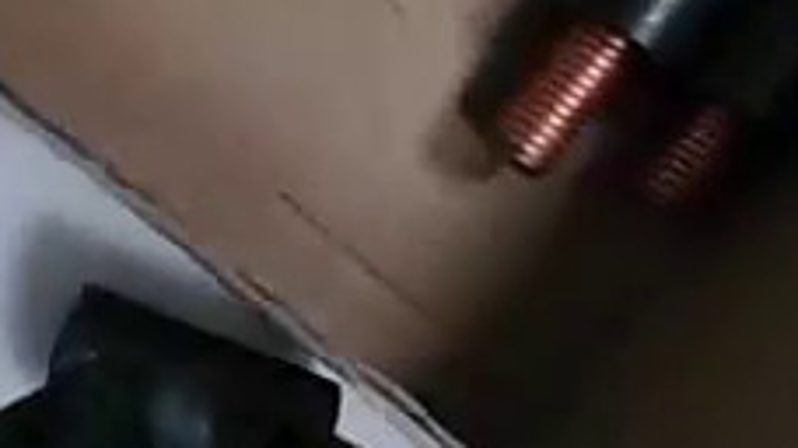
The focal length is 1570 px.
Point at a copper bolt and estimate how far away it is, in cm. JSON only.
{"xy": [586, 68], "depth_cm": 19.0}
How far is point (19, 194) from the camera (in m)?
0.20
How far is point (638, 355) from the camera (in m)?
0.19
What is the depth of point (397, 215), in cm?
19.9
